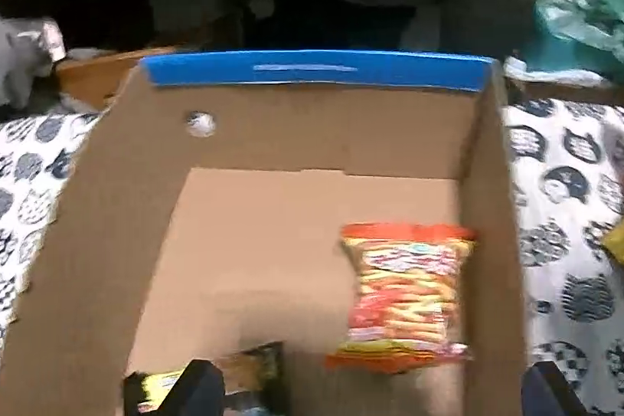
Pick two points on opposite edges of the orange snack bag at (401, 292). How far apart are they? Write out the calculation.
Real size ≈ 8.6 cm
Endpoints: (397, 371), (405, 223)
Apparent size = √((405 - 397)² + (371 - 223)²) = 148 px
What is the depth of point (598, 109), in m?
0.36
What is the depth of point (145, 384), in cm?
23.4
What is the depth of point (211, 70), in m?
0.27
